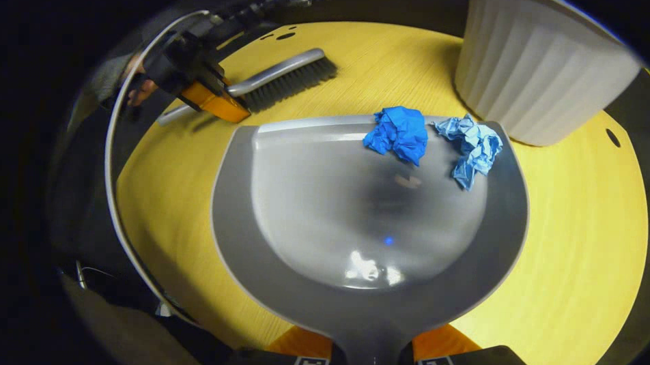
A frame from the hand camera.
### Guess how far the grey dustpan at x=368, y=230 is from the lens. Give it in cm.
Depth: 14.8 cm.

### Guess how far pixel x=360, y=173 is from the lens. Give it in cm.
Depth: 16.4 cm.

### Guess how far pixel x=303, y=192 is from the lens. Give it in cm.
Depth: 16.9 cm.

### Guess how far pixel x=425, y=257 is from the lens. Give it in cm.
Depth: 12.9 cm.

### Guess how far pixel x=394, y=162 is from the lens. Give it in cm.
Depth: 16.1 cm.

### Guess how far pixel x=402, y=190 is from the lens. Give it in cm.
Depth: 15.3 cm.

